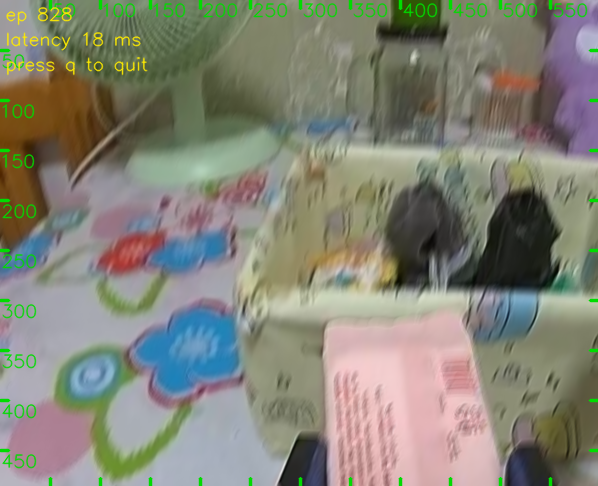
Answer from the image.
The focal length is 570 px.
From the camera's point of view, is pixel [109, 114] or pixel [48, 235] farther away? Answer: Pixel [109, 114].
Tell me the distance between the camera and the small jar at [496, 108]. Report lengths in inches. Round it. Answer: 24 inches.
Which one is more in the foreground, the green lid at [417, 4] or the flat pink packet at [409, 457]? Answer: The flat pink packet.
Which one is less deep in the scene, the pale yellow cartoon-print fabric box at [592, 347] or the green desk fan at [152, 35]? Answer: The pale yellow cartoon-print fabric box.
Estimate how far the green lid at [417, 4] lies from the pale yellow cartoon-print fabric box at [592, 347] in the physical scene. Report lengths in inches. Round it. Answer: 17 inches.
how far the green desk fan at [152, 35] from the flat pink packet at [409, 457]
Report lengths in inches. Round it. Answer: 17 inches.
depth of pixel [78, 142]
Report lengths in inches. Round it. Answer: 28 inches.
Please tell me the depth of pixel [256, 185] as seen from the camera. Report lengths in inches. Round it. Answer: 22 inches.
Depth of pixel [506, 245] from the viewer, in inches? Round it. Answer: 10 inches.
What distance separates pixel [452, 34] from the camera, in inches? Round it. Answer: 25 inches.
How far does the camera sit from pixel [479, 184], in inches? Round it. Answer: 13 inches.
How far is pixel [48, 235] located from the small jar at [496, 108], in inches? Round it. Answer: 19 inches.
